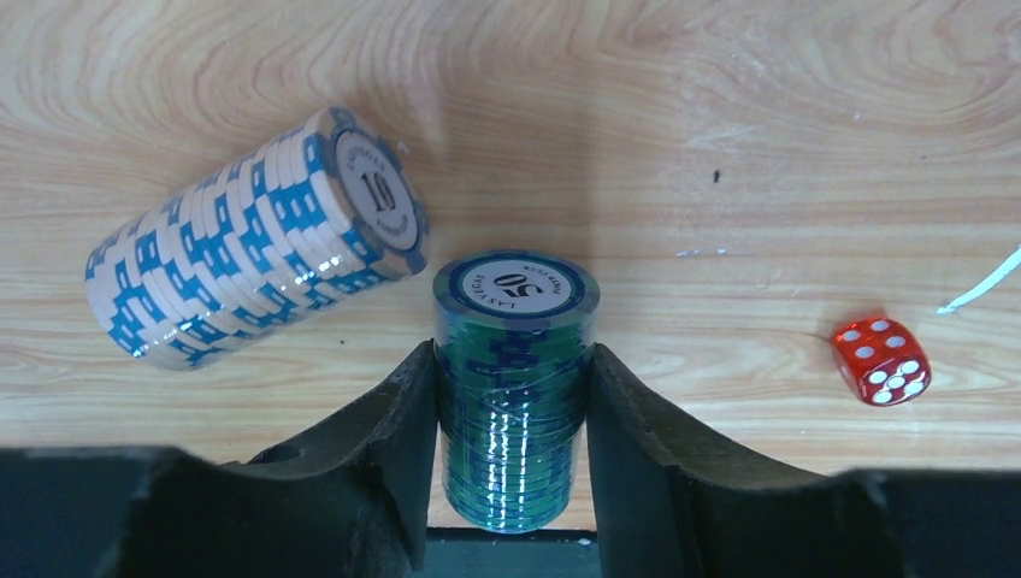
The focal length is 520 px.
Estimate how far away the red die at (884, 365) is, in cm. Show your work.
True size ≈ 2.3 cm
Opposite edges: (862, 320), (902, 401)
Size in the image = sqrt((902 - 862)^2 + (401 - 320)^2) = 90 px
Distance from the camera = focal length * true size / size in the image = 520 * 2.3 / 90 = 13.3 cm
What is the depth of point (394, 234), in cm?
11.4
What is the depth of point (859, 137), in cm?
12.2
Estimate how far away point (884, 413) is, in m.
0.163
